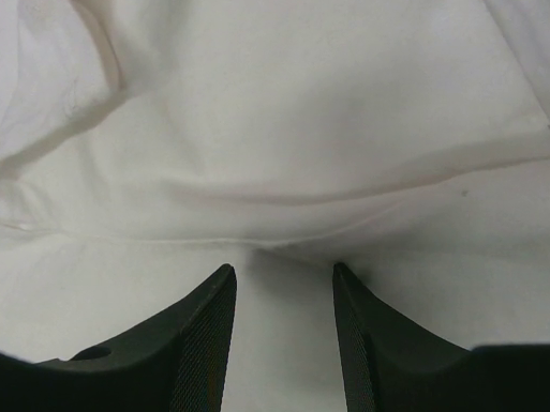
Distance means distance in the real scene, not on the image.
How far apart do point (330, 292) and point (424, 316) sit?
34 millimetres

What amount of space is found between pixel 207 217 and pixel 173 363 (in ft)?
0.28

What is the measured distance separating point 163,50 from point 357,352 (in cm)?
12.1

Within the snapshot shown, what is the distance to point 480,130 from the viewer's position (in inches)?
4.83

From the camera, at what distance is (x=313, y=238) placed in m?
0.15

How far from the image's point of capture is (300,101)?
13.9 cm

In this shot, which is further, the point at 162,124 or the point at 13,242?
the point at 13,242

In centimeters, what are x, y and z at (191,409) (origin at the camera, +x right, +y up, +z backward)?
(-1.8, -4.4, -8.9)

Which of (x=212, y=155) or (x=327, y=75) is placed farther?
(x=212, y=155)

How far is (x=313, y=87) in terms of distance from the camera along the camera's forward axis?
0.14 metres

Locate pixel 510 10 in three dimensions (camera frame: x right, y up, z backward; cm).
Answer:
(6.5, 5.4, -11.3)

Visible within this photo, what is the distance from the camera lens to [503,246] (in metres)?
0.13

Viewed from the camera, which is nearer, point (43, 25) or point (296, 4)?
point (296, 4)

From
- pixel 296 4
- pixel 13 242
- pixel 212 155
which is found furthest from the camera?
pixel 13 242

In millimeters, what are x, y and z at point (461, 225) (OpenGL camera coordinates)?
(60, -6, -131)

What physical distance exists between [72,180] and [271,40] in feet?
0.34

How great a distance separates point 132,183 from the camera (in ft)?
0.55

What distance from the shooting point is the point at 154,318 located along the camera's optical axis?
98 mm

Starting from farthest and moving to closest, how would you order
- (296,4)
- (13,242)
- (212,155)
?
1. (13,242)
2. (212,155)
3. (296,4)

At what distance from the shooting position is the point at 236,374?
0.18 m

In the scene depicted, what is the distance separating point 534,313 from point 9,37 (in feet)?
0.72

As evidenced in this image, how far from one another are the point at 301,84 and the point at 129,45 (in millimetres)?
66

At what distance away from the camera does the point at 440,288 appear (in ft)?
0.46
